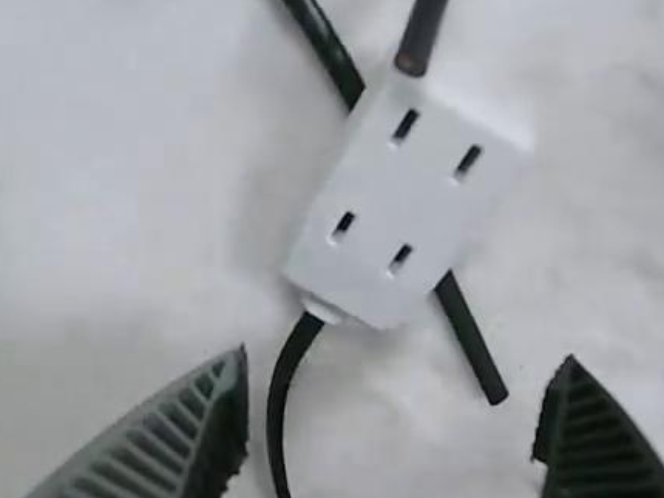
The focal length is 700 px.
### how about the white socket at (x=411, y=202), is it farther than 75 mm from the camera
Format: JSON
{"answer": true}

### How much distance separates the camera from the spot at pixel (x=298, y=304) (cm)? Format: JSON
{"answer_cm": 16}

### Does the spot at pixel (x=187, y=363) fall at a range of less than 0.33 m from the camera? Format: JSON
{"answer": true}

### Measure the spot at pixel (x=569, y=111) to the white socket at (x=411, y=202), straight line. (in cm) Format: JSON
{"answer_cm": 4}

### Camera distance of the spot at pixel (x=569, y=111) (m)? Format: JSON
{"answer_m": 0.14}

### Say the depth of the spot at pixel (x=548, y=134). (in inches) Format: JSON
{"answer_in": 6}

